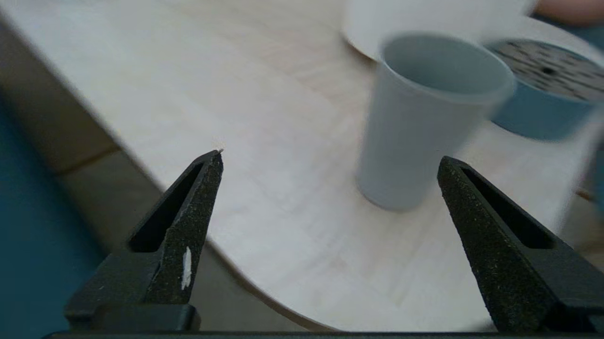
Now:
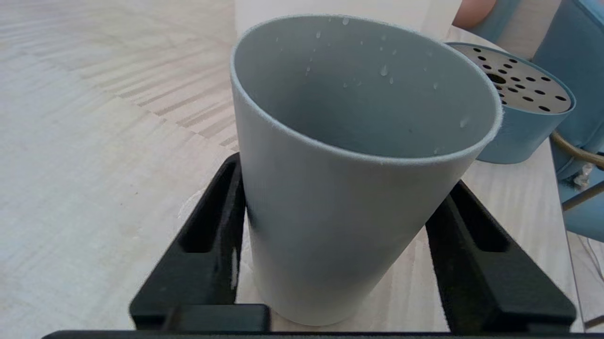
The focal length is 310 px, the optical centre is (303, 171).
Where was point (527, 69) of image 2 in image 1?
[584, 65]
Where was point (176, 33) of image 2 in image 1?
[297, 17]
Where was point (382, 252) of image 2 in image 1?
[402, 135]
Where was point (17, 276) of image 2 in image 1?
[216, 144]
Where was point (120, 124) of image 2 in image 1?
[260, 77]
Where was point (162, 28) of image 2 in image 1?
[287, 12]
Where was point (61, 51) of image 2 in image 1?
[223, 26]
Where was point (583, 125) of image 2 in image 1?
out of view
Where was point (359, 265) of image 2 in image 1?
[390, 142]
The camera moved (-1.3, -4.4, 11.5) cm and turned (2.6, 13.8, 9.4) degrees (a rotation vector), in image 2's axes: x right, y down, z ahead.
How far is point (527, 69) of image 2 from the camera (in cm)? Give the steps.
In image 1: (584, 65)
Lens distortion: small
Corrected for the turn = (584, 65) rotated by (-2.6, -13.8, -9.4) degrees = (453, 64)
Disparity in x = 453 − 527 = -74 px
Pixels from centre = 453 − 303 = 150 px
Depth = (focal length × move right − pixels from centre × move ahead) / disparity = (310 × (-1.3) − 150 × 11.5) / (-74) = (-403 − 1725) / (-74) = -2128 / (-74) = 28.8 cm
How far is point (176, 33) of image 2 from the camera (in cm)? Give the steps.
In image 1: (297, 17)
Lens distortion: small
Corrected for the turn = (297, 17) rotated by (-2.6, -13.8, -9.4) degrees = (197, 37)
Disparity in x = 197 − 176 = 21 px
Pixels from centre = 197 − 303 = -106 px
Depth = (focal length × move right − pixels from centre × move ahead) / disparity = (310 × (-1.3) − (-106) × 11.5) / 21 = (-403 − (-1219)) / 21 = 816 / 21 = 38.9 cm
